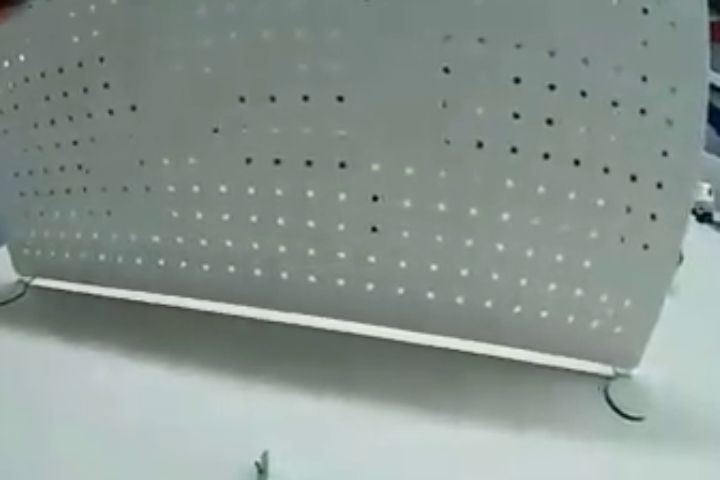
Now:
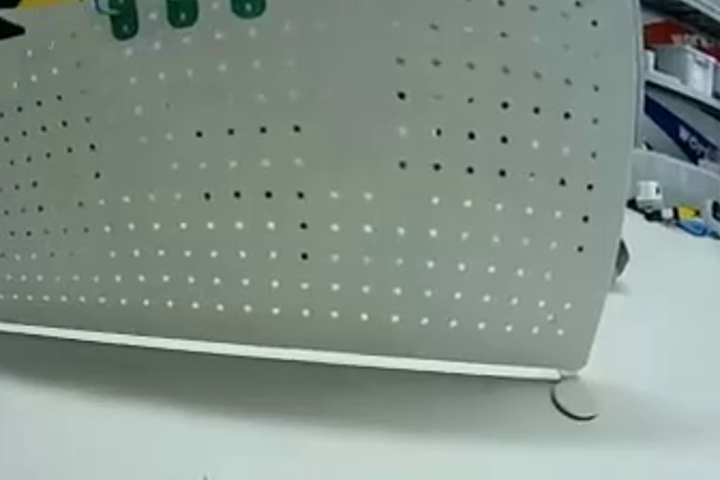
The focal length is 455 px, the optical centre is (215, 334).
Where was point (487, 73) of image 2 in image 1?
[555, 58]
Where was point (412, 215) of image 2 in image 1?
[467, 196]
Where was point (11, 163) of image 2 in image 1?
[64, 122]
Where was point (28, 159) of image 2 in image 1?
[82, 118]
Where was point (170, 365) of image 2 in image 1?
[221, 332]
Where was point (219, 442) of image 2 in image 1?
[270, 414]
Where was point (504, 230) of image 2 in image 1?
[566, 219]
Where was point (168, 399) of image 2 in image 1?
[218, 367]
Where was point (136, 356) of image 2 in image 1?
[186, 321]
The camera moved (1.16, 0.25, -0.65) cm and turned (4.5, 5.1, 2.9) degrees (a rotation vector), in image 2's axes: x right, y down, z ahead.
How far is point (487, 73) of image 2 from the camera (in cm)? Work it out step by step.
Same point in image 1: (555, 58)
Lens distortion: too large to triangulate
Estimated depth ≈ 23.4 cm
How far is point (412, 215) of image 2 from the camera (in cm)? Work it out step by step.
Same point in image 1: (467, 196)
Lens distortion: too large to triangulate
Estimated depth ≈ 31.0 cm
